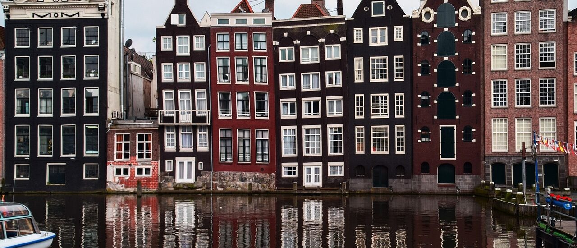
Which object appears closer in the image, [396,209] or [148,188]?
[396,209]

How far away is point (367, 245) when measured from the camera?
112 feet

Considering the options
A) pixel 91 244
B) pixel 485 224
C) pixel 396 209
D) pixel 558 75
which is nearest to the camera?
pixel 91 244

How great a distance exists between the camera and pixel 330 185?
205ft

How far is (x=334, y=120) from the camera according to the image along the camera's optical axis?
206 feet

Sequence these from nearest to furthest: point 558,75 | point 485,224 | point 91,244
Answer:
point 91,244 → point 485,224 → point 558,75

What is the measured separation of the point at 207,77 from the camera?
2527 inches

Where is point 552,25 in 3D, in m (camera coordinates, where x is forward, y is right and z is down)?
(58.34, 22.60, -8.47)

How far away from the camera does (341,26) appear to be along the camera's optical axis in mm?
62500

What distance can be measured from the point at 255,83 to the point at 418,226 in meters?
27.9

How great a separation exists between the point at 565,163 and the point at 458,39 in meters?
14.0

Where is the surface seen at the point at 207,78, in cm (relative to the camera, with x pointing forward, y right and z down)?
(6419, -766, -427)

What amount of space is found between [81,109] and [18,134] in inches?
260

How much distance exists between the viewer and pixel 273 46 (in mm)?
64000

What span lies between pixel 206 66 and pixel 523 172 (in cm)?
3041

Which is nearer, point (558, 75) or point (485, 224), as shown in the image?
point (485, 224)

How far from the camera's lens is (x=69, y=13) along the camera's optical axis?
214ft

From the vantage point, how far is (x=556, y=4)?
191 feet

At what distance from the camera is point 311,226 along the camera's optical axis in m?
40.4

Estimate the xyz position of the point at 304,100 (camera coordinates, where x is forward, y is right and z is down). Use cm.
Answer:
(6366, 149, -217)

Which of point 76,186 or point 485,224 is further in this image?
point 76,186

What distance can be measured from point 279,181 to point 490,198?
19142mm

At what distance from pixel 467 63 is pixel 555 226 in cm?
3413
